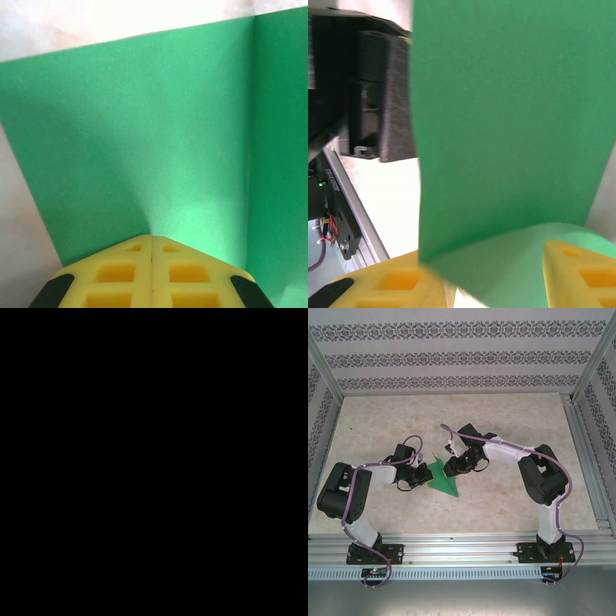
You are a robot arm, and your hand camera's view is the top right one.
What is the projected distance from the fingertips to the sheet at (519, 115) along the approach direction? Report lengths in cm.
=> 1.7
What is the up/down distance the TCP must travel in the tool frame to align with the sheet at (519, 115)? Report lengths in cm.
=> 4.7 up
